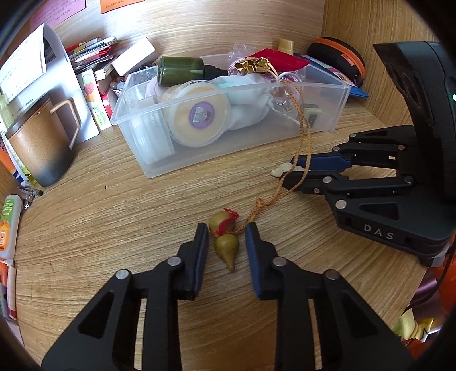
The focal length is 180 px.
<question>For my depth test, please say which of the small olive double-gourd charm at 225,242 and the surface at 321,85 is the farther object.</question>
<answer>the surface at 321,85</answer>
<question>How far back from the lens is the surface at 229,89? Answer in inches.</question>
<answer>4.7 in</answer>
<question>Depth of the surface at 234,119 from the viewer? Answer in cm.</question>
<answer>14.8 cm</answer>
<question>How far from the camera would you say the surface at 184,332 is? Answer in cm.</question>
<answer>8.2 cm</answer>
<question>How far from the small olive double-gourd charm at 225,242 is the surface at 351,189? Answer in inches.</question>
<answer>3.5 in</answer>
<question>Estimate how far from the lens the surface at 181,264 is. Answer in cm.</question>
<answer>7.5 cm</answer>
